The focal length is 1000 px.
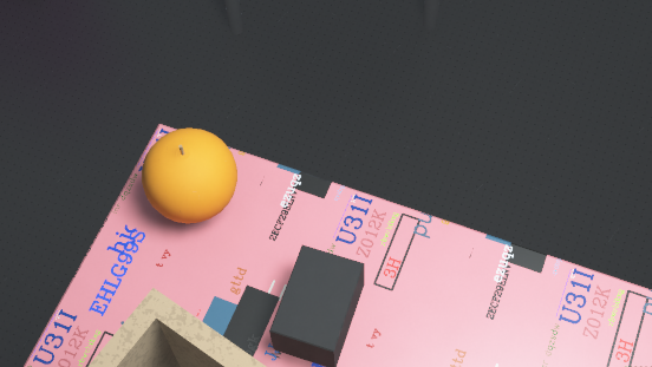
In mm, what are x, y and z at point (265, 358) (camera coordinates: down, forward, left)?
(119, 690, 42)

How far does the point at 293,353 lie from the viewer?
68.3 cm

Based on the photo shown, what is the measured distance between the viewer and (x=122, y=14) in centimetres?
201.1

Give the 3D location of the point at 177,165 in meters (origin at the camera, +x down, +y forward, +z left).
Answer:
(-0.012, 0.691, 0.103)

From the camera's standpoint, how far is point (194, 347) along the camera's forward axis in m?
0.52

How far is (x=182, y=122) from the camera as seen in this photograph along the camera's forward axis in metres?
1.88

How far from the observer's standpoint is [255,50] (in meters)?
1.96

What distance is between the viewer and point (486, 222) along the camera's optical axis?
1.76 metres

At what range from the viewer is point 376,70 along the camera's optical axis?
75.73 inches

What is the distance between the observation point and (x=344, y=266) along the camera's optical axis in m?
0.68

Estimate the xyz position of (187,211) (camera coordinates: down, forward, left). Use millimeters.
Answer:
(20, 700, 97)

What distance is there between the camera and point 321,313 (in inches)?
26.12

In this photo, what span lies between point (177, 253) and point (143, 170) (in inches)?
2.63
